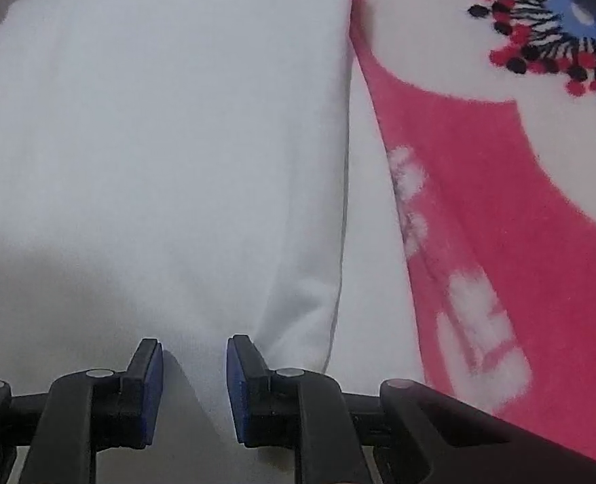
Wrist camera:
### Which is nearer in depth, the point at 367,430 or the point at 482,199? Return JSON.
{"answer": "point at 367,430"}

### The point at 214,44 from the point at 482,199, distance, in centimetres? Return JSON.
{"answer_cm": 13.0}

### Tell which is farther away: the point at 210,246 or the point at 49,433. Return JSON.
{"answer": "point at 210,246"}

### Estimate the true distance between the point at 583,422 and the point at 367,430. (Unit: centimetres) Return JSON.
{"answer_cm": 8.8}

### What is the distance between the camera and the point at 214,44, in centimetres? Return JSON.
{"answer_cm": 21.1}

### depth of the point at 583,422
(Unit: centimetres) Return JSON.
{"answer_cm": 12.9}

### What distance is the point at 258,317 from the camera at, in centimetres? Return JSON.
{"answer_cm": 15.4}

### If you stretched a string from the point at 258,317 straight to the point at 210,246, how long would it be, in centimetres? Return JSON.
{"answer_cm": 3.2}

